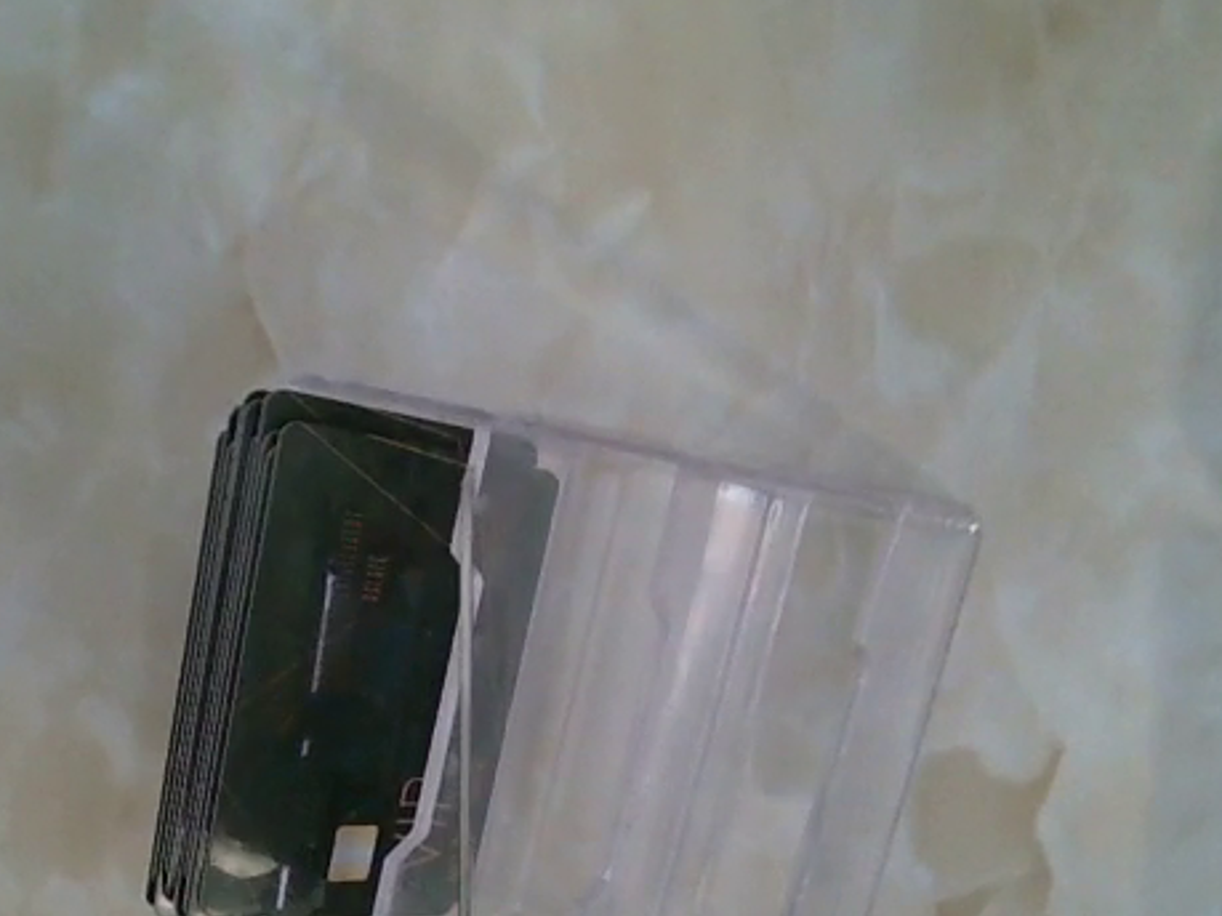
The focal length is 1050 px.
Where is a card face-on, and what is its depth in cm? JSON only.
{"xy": [310, 712], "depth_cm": 18.0}
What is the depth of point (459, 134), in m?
0.226
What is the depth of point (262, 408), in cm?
16.6
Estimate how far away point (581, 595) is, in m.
0.226
